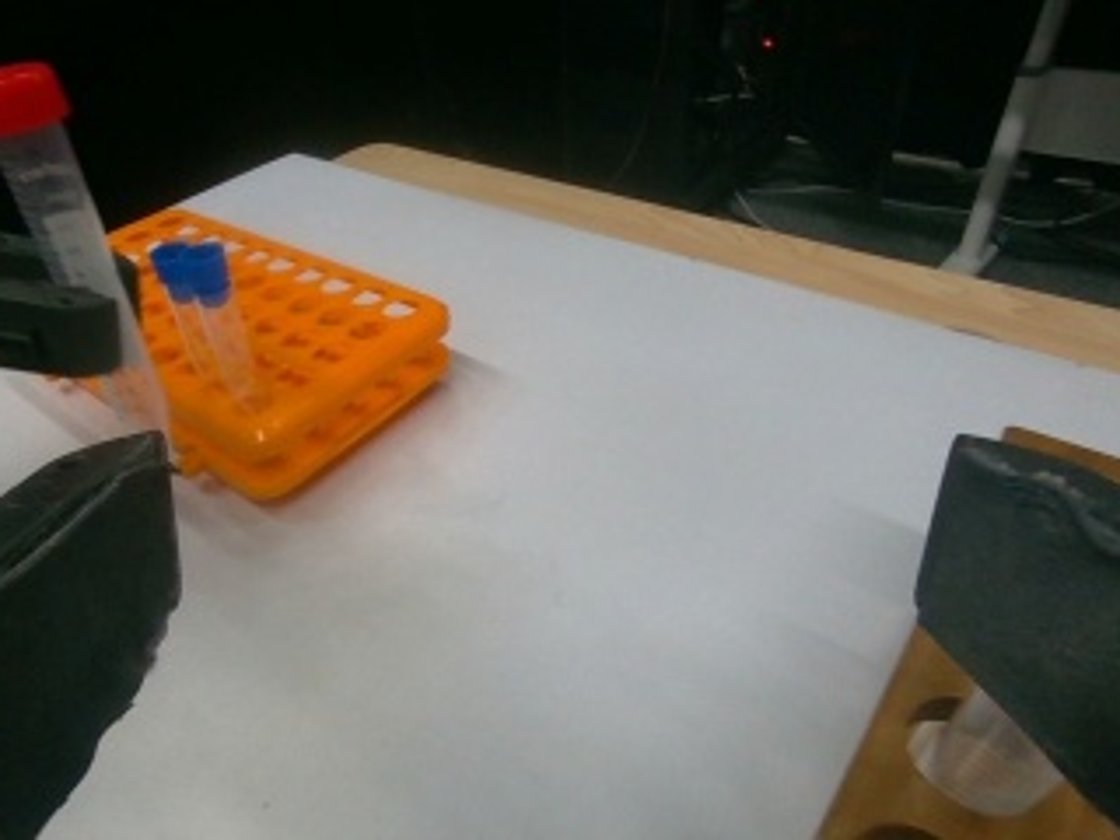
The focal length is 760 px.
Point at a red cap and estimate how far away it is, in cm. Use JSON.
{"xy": [12, 99], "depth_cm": 16.8}
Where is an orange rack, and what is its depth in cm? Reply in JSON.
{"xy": [348, 330], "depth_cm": 35.5}
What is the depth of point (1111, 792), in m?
0.065
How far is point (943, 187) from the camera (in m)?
1.848
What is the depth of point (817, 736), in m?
0.232
